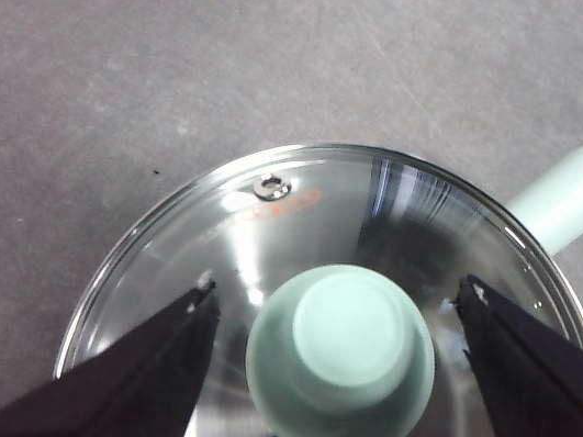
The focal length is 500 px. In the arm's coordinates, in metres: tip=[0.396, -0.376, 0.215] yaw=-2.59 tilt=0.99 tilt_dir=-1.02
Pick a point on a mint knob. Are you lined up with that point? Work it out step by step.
Mint knob: at (340, 351)
Spot straight below the gripper: (343, 293)
Offset right in the picture ≈ -0.001 m
Offset up in the picture ≈ -0.015 m
Picture right, in the arm's axes = (cos(yaw), sin(yaw)) = (cos(-2.59), sin(-2.59)) = (-0.852, -0.524)
Picture up, in the arm's axes = (-sin(yaw), cos(yaw)) = (0.524, -0.852)
Move = offset right × picture right + offset up × picture up = -0.001 × (-0.852, -0.524) + (-0.015) × (0.524, -0.852) = (-0.007, 0.013) m
New position = tip + move = (0.396, -0.376) + (-0.007, 0.013) = (0.389, -0.363) m
Length of the move = √((-0.007)² + 0.013²) = 0.015 m
Lined up (within 0.02 m)? 0.015 < 0.02, so yes
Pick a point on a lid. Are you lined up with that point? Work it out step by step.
Lid: at (310, 239)
Spot straight below the gripper: (343, 293)
Offset right in the picture ≈ -0.012 m
Offset up in the picture ≈ 0.041 m
Picture right, in the arm's axes = (cos(yaw), sin(yaw)) = (cos(-2.59), sin(-2.59)) = (-0.852, -0.524)
Picture up, in the arm's axes = (-sin(yaw), cos(yaw)) = (0.524, -0.852)
Move = offset right × picture right + offset up × picture up = -0.012 × (-0.852, -0.524) + 0.041 × (0.524, -0.852) = (0.032, -0.029) m
New position = tip + move = (0.396, -0.376) + (0.032, -0.029) = (0.428, -0.405) m
Length of the move = √(0.032² + (-0.029)²) = 0.043 m
Lined up (within 0.02 m)? 0.043 ≥ 0.02, so no
